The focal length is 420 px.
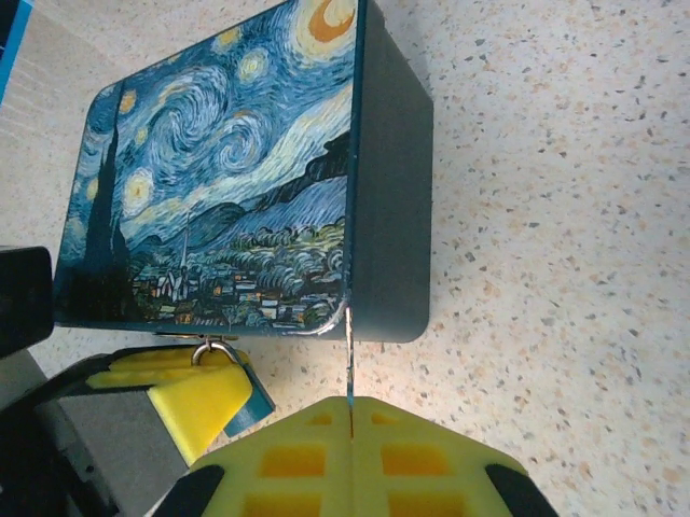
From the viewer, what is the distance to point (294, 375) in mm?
214

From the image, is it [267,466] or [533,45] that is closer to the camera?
[267,466]

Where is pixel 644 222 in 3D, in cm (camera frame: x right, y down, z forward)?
(10.8, -1.5, 15.1)

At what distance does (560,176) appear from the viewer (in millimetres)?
169

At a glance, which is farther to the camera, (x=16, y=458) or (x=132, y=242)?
(x=132, y=242)

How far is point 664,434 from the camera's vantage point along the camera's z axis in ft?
0.45

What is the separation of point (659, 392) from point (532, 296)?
0.166ft

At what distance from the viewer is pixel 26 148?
0.46 metres

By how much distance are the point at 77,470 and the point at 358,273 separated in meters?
0.14

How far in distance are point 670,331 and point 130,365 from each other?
213mm

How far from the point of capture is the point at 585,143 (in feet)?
0.55

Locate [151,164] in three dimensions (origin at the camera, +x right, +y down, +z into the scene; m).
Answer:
(-0.084, -0.043, 0.181)

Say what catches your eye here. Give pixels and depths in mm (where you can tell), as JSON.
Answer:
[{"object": "key", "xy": [350, 357]}, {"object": "padlock", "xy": [246, 402], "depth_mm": 183}, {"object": "silver shackle", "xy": [217, 347], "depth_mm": 187}]

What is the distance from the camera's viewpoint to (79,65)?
43.3 centimetres

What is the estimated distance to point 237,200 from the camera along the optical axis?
150 mm

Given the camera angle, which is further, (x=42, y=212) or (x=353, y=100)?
(x=42, y=212)

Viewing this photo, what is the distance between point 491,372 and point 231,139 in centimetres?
13.5

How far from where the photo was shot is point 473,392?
0.552 ft
